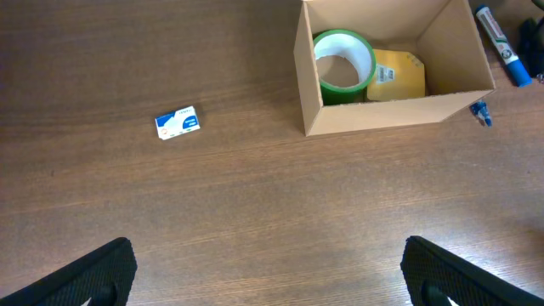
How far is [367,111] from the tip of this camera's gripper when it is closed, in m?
0.246

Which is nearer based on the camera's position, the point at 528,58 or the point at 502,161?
the point at 502,161

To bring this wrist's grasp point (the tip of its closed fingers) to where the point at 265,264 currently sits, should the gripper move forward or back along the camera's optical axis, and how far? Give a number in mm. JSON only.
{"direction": "forward", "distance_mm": 247}

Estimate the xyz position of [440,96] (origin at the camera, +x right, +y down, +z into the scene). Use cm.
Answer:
(17.5, -6.0, 28.6)

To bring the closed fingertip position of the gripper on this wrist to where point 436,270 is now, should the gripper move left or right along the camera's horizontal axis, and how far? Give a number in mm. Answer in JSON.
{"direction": "right", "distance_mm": 47}

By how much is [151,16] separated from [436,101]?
41.2 cm

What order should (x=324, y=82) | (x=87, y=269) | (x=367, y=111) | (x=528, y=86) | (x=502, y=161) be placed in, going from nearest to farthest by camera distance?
(x=87, y=269) → (x=367, y=111) → (x=324, y=82) → (x=502, y=161) → (x=528, y=86)

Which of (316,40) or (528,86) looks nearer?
(316,40)

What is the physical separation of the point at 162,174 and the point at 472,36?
41.1 centimetres

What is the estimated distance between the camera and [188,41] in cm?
41.0

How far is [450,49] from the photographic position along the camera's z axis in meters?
0.349

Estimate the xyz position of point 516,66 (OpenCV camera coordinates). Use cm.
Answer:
(35.1, -12.5, 39.4)

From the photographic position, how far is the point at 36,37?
1.335 ft

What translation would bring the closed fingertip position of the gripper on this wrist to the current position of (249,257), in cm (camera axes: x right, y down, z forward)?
(-2.9, 9.7, 24.9)

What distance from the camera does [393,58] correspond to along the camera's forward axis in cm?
38.9

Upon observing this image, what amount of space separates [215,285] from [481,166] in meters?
0.387

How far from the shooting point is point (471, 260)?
1.142 ft

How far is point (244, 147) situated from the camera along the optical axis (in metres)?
0.375

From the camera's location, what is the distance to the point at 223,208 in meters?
0.357

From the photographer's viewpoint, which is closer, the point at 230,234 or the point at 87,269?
the point at 87,269

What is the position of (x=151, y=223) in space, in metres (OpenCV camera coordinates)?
(-0.155, 0.090, 0.351)

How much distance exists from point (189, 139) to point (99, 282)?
1.024ft

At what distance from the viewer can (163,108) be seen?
38.6 cm

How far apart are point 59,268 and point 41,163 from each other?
0.457 ft

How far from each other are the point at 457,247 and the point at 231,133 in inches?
13.04

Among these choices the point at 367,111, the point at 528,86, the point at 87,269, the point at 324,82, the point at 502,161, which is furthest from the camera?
the point at 528,86

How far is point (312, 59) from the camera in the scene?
0.966ft
